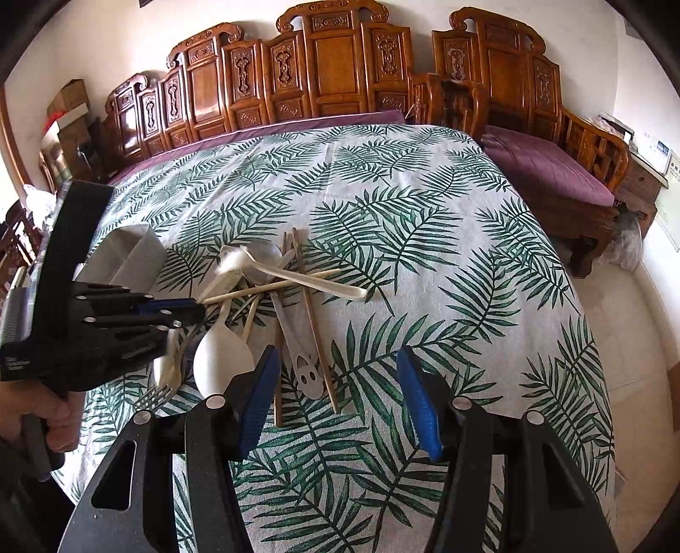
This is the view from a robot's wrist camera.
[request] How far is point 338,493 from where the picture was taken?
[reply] 13.0 cm
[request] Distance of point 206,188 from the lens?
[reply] 41.6 cm
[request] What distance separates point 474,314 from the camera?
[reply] 20.2 cm
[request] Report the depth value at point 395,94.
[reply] 92.5 cm
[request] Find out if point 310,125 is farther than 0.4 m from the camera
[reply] Yes
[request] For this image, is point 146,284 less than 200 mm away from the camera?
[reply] No
